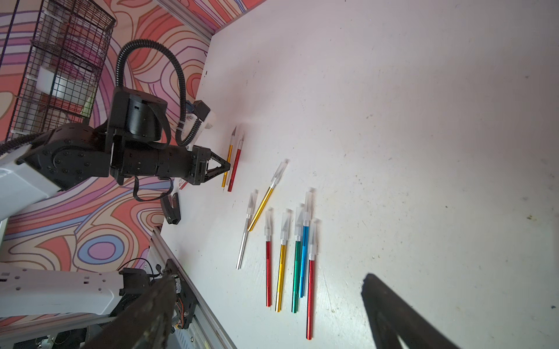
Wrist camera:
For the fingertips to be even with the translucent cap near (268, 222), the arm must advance 0.217 m.
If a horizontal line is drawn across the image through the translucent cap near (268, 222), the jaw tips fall below it.
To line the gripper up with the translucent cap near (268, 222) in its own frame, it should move 0.005 m left and 0.143 m down.
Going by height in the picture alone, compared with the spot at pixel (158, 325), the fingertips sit higher.
